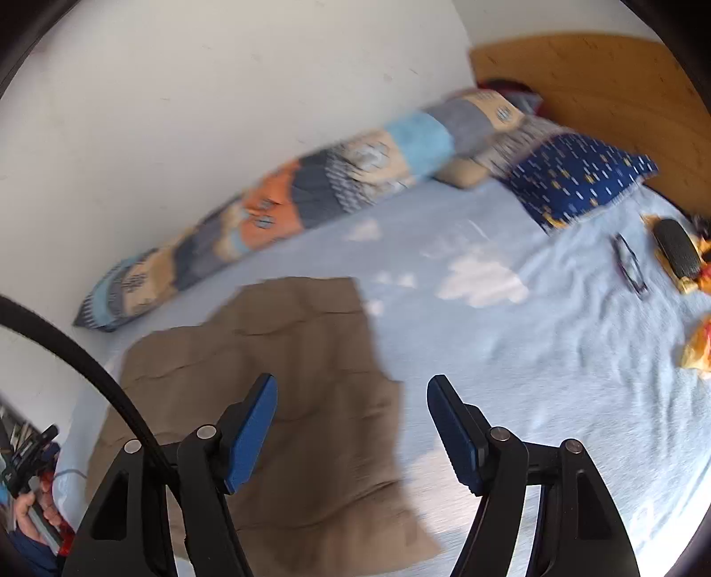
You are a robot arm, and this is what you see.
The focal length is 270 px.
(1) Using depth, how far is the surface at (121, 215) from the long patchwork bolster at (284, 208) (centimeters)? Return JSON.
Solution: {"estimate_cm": 106}
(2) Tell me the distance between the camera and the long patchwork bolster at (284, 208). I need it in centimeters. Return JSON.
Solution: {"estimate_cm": 67}
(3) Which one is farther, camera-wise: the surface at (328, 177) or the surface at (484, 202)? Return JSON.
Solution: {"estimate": "surface at (328, 177)"}
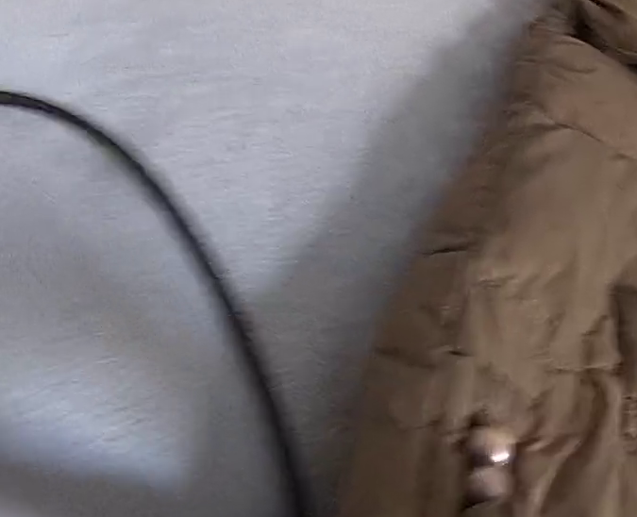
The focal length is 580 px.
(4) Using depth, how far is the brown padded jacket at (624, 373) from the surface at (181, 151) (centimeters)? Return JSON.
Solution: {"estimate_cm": 14}
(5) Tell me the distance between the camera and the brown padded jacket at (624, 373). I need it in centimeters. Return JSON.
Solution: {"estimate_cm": 15}
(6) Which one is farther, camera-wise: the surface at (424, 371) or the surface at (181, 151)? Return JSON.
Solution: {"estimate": "surface at (181, 151)"}
